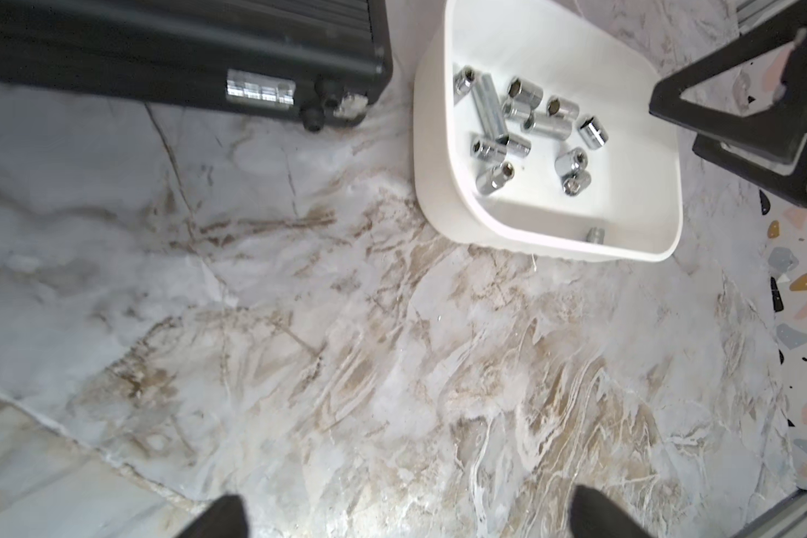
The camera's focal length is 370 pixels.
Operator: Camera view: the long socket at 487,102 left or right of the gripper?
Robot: right
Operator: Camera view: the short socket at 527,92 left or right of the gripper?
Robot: right
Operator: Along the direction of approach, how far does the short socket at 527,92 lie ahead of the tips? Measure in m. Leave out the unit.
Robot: 0.285
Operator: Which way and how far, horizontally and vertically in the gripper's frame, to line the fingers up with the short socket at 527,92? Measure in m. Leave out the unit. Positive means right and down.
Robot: (0.098, -0.094)
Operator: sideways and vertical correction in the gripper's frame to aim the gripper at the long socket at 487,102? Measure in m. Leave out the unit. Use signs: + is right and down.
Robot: (0.061, -0.088)
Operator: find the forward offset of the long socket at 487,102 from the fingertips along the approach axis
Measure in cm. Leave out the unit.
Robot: 26.6
